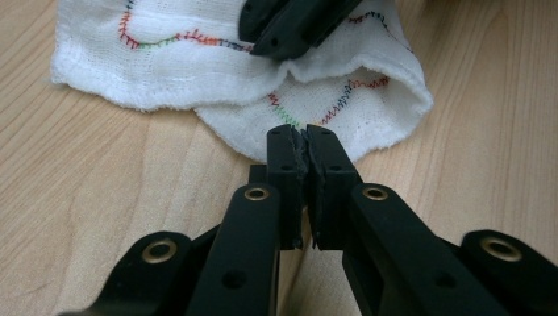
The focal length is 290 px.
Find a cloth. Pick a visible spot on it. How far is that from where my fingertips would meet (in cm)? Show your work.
Where the fingertips would meet: pixel (304, 163), depth: about 11.2 cm
Cloth: pixel (154, 54), depth: about 12.2 cm
Forward = object depth - fingertip depth = 12.2 - 11.2 = 1.0 cm
Right of the fingertips: about -6.3 cm
Down from the fingertips: about -4.6 cm
Distance = sqrt(forward^2 + right^2 + down^2) = sqrt(1.0^2 + (-6.3)^2 + (-4.6)^2) = 7.9 cm
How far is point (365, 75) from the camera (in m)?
0.120
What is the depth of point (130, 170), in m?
0.110
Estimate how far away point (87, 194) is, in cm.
10.6
